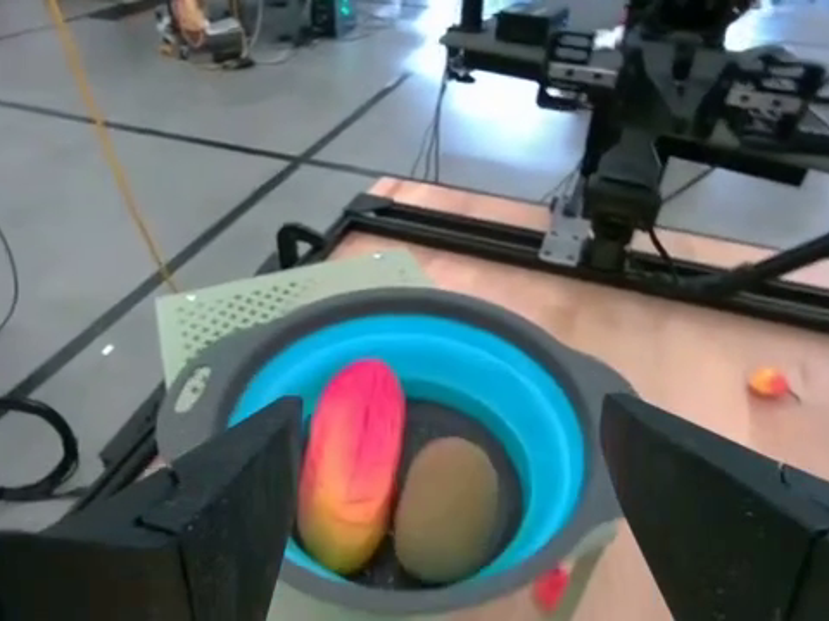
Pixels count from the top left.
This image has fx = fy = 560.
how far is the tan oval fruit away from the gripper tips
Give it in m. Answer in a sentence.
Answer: Distance is 0.166 m.
